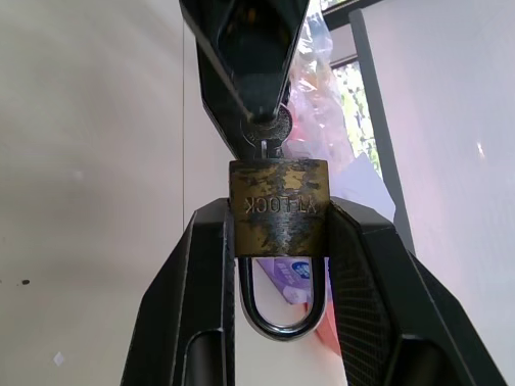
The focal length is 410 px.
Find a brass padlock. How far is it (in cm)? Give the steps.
Position in the image: (279, 195)
Endpoints: (279, 159), (279, 255)
Apparent size = 255 − 159 = 96 px
Real size ≈ 2.4 cm
Depth = focal length × real size ÷ apparent size = 410 × 2.4 ÷ 96 = 10.2 cm
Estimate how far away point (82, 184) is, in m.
0.23
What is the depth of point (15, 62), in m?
0.21
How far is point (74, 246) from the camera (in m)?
0.21
